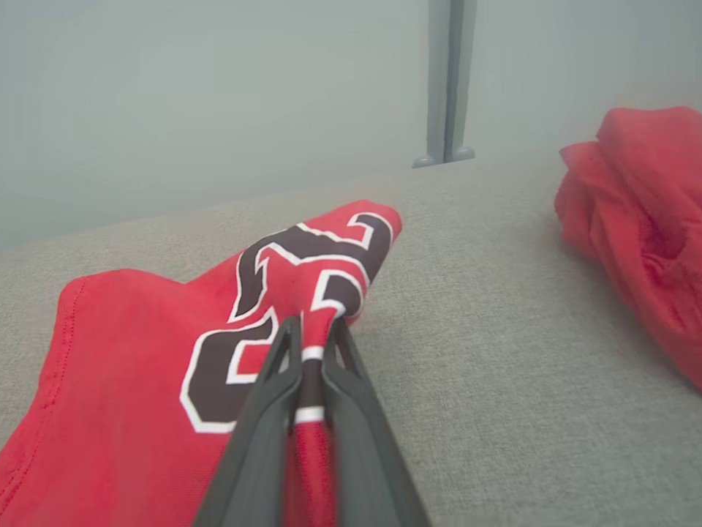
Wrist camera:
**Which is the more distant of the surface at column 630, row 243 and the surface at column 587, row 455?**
surface at column 630, row 243

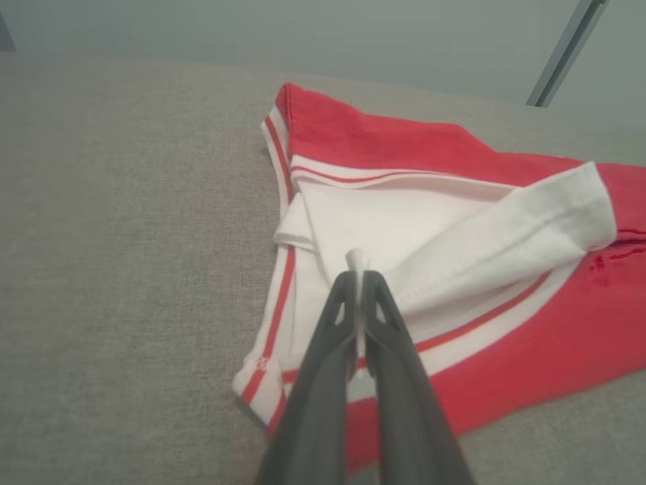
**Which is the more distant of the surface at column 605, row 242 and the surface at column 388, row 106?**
surface at column 388, row 106

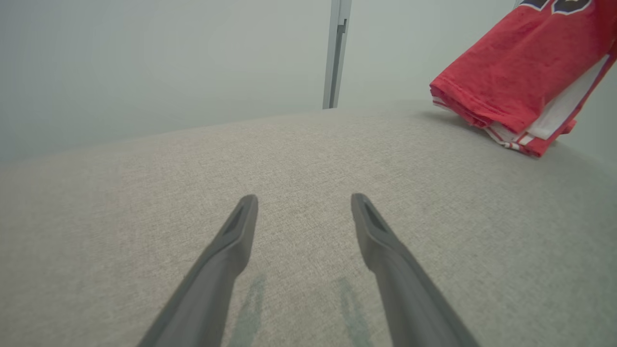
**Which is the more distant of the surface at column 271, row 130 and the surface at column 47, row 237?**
surface at column 271, row 130

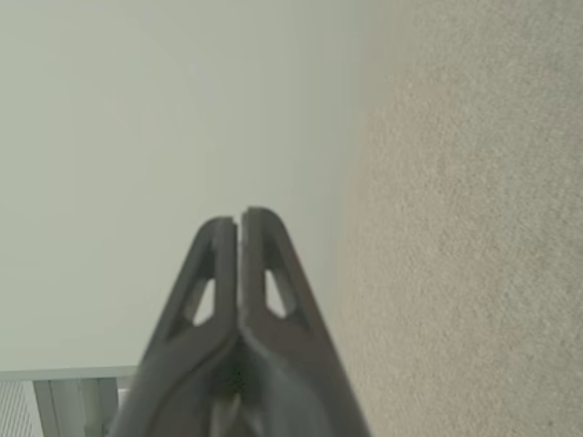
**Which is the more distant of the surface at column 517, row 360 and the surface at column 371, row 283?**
surface at column 371, row 283

